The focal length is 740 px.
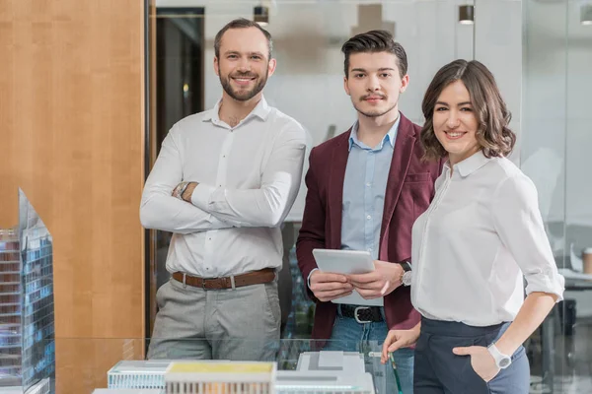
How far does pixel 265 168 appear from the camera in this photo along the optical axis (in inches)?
124

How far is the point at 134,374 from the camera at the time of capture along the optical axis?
186cm

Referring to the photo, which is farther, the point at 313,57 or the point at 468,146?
the point at 313,57

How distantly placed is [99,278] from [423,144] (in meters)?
2.21

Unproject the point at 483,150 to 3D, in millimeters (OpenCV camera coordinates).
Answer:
(552, -138, 2174)

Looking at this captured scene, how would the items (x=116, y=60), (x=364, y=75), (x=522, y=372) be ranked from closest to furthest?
1. (x=522, y=372)
2. (x=364, y=75)
3. (x=116, y=60)

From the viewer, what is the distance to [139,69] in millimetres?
3902

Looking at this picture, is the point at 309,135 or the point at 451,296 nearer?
the point at 451,296

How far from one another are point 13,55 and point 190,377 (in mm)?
3033

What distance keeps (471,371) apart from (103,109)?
2.56m

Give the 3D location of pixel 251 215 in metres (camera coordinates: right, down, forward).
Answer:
(-0.18, 0.07, 3.01)

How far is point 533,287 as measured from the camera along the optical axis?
1964 millimetres

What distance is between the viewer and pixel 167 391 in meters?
1.44

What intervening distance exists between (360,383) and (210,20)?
2.70 m

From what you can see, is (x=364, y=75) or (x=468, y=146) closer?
(x=468, y=146)

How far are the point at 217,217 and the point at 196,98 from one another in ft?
3.75

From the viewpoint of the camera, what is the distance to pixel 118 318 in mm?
3982

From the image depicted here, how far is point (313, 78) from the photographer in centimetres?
397

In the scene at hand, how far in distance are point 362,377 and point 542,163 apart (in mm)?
2485

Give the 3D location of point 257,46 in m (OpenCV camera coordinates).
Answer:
(-0.17, -0.66, 3.23)

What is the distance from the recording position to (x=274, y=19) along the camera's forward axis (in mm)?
3975

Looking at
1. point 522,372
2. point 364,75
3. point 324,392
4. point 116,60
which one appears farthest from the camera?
point 116,60

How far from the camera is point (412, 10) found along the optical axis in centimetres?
393
